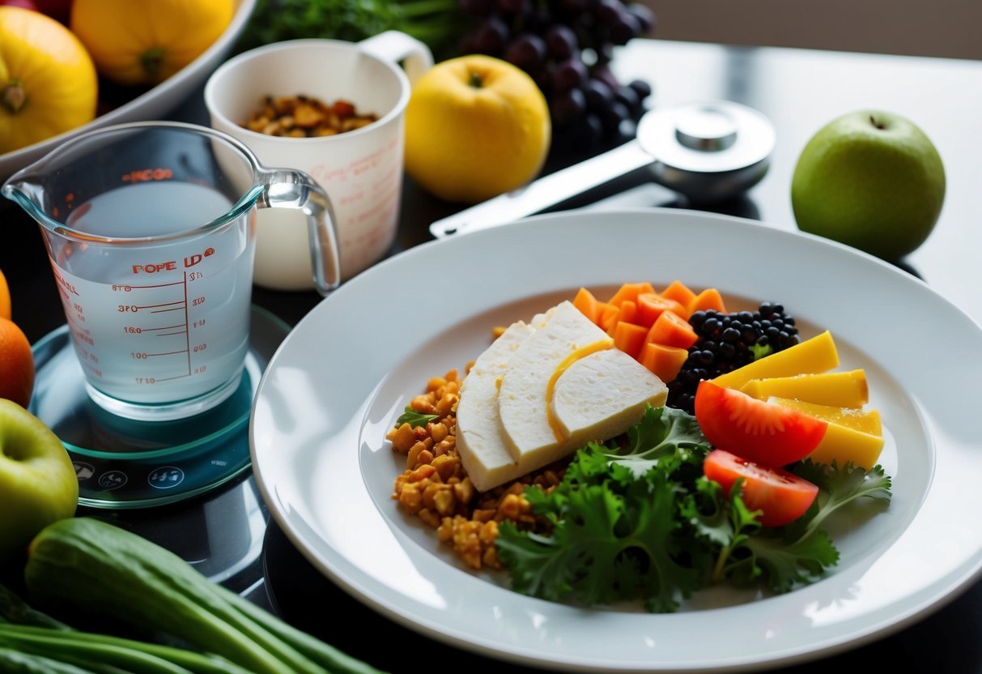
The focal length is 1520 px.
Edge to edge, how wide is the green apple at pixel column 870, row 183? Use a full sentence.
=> To fit around the green apple at pixel column 870, row 183, the fingers should spread 7.2 centimeters.
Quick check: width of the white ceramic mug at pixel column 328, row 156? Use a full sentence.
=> To fit around the white ceramic mug at pixel column 328, row 156, the fingers should spread 11.7 centimeters.
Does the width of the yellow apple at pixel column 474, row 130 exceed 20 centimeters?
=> No
